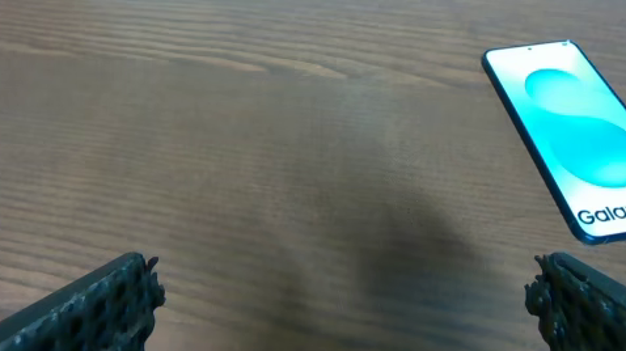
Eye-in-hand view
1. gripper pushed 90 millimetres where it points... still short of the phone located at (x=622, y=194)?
Yes
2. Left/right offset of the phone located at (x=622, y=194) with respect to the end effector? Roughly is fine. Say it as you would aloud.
Right: one hundred sixty-one millimetres
